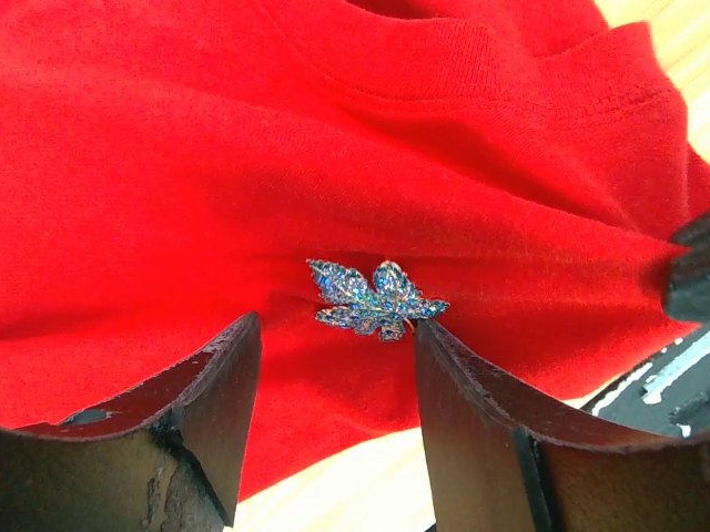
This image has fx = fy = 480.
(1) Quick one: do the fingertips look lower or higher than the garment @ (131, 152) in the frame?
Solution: In the frame, the fingertips appear lower than the garment @ (131, 152).
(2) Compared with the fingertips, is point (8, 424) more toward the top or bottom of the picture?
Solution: Point (8, 424) is nearer the bottom of the picture than the fingertips.
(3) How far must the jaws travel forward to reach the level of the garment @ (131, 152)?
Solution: Looks like 0.047 metres.
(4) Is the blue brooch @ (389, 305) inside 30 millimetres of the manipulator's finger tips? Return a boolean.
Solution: true
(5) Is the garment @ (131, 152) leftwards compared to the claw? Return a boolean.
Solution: true
